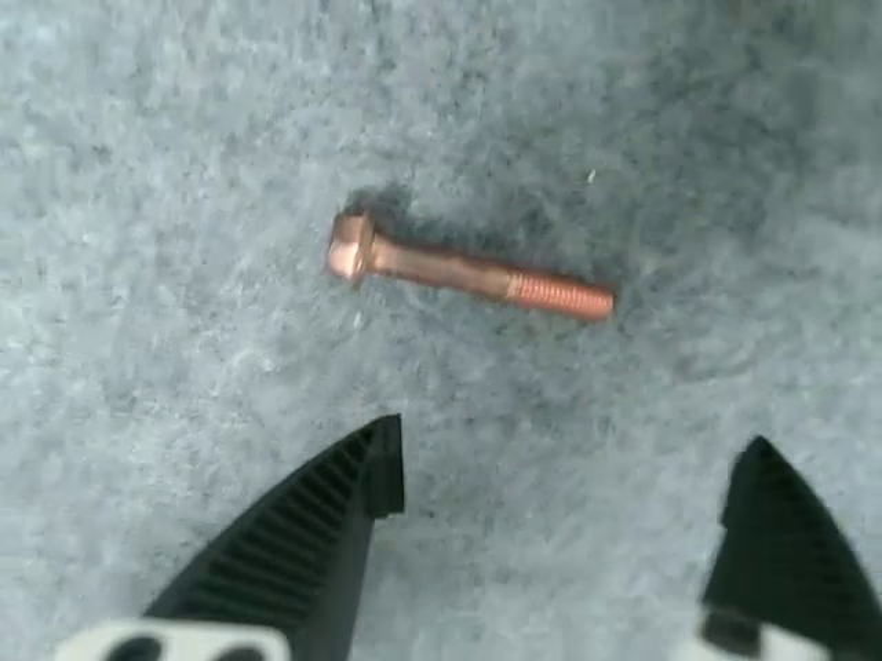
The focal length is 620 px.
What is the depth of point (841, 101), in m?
0.152
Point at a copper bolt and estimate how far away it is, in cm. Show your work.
Pixel: (360, 251)
Edge pixels: (331, 241), (555, 312)
Apparent span = √((555 − 331)² + (312 − 241)²) = 235 px
Physical span ≈ 6.1 cm
Depth = focal length × physical span ÷ apparent span = 620 × 6.1 ÷ 235 = 16.1 cm
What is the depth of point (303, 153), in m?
0.151
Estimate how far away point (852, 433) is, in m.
0.190
